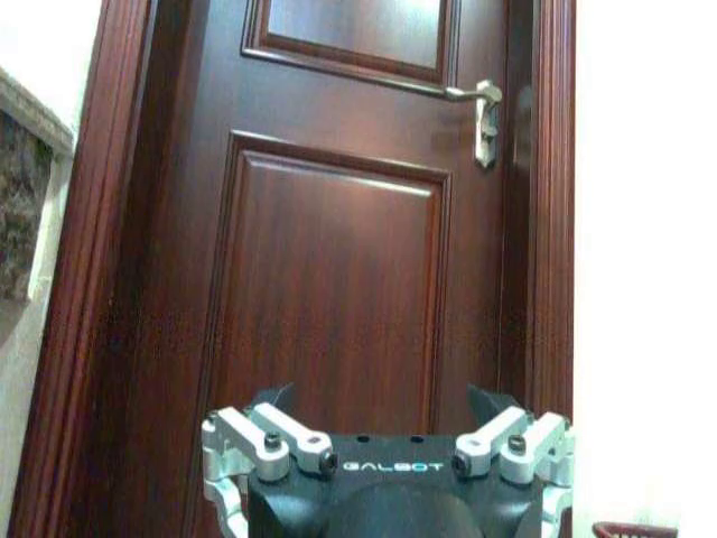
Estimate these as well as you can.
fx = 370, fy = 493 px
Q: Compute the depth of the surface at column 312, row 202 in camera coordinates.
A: 748 mm
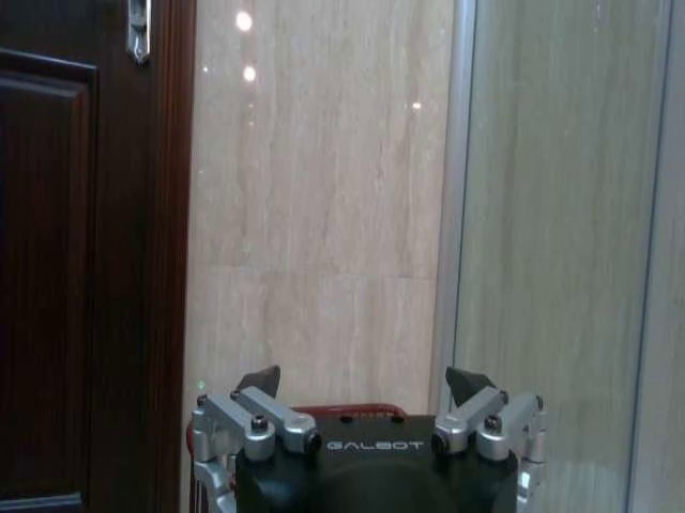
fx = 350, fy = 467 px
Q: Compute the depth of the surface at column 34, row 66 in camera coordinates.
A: 661 mm
